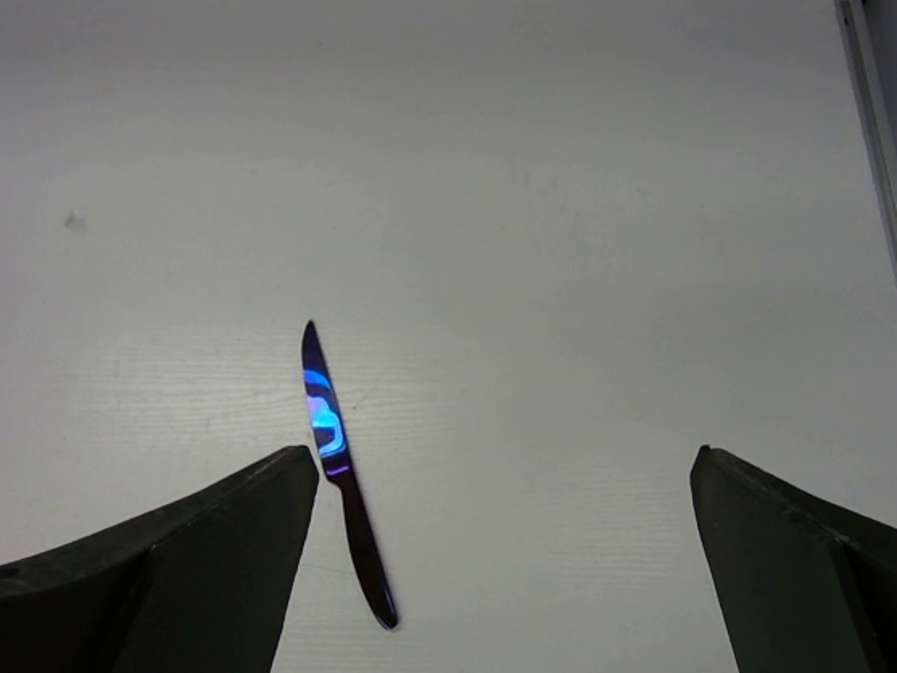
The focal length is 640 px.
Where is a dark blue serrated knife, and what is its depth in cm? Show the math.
Pixel: (327, 419)
Edges: (302, 337), (384, 627)
Span in the image = sqrt((384 - 302)^2 + (627 - 337)^2) = 301 px
True span: about 20.1 cm
Distance = focal length * true span / span in the image = 640 * 20.1 / 301 = 42.7 cm
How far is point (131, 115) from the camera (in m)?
0.51
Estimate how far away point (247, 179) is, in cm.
48.6
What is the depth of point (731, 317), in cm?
44.6
